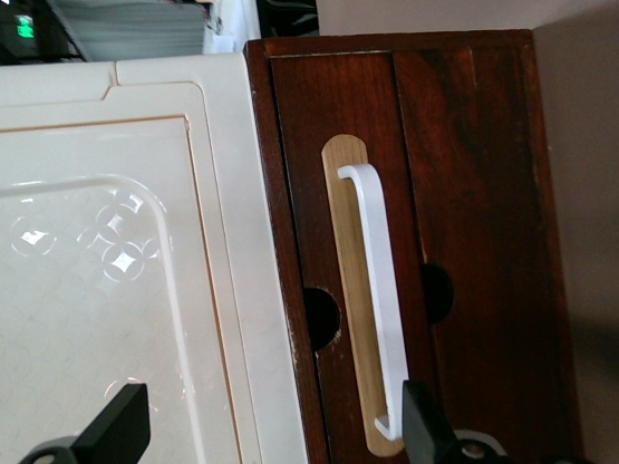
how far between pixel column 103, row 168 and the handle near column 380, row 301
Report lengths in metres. Straight line: 0.170 m.
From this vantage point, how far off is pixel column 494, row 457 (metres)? Estimated at 0.100 m.
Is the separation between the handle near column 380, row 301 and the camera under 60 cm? Yes
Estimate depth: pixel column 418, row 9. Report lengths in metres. I'd say 0.430 m.
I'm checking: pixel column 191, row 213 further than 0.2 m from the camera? Yes
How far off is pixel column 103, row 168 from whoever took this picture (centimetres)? Depth: 23.5 cm.
